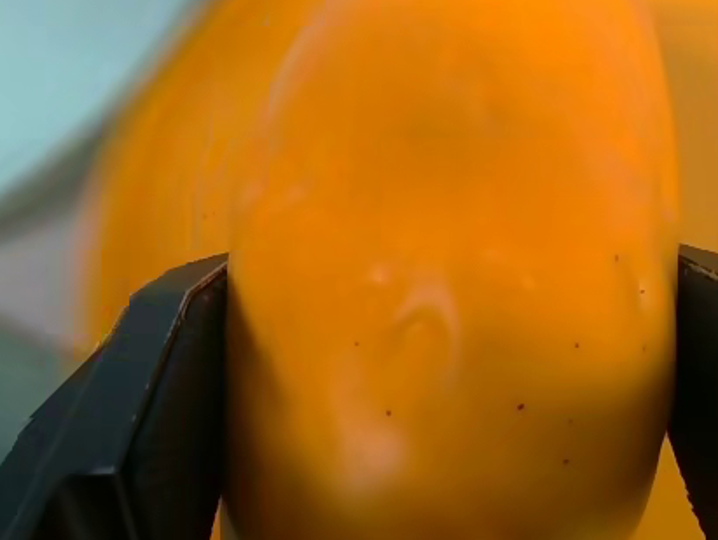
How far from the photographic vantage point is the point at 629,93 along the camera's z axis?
0.269ft

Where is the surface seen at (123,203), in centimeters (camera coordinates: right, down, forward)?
(-5.2, -1.5, 15.3)

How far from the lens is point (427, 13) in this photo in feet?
0.256

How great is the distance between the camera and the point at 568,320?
7.0 centimetres

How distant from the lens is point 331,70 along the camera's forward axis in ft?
0.263

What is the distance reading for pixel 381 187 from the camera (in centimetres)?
7.4

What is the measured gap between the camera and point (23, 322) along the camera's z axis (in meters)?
0.162

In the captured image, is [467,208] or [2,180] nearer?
[467,208]

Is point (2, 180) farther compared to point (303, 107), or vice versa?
point (2, 180)

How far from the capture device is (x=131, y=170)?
155 mm

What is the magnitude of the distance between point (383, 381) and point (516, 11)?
0.045 meters

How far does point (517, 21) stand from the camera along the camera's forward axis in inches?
3.05

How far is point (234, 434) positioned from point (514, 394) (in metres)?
0.031

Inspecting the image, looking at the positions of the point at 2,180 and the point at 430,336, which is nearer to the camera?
the point at 430,336

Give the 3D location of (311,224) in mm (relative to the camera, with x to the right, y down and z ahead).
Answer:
(-5, -5, 75)

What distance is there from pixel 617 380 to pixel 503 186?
0.92 inches

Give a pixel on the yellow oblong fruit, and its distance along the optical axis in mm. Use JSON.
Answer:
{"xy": [451, 259], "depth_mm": 71}
